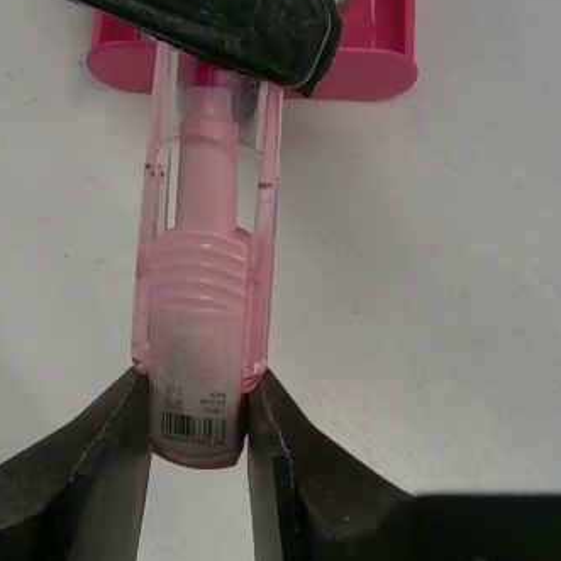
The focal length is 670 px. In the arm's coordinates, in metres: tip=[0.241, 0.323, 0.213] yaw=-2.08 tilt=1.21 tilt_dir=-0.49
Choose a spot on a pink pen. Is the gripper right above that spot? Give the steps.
Pink pen: at (202, 299)
Where the gripper would land: (199, 382)
Gap right in the image ≈ 0.003 m
Gap up in the image ≈ 0.012 m
Image right, in the arm's axes = (cos(yaw), sin(yaw)) = (cos(-2.08), sin(-2.08)) = (-0.487, -0.873)
Image up, in the arm's axes = (-sin(yaw), cos(yaw)) = (0.873, -0.487)
Move = gap right × image right + gap up × image up = 0.003 × (-0.487, -0.873) + 0.012 × (0.873, -0.487) = (0.009, -0.008) m
Target = tip + move = (0.241, 0.323) + (0.009, -0.008) = (0.250, 0.315) m
Distance to move = √(0.009² + (-0.008)²) = 0.012 m
Lined up (within 0.02 m)? 0.012 < 0.02, so yes
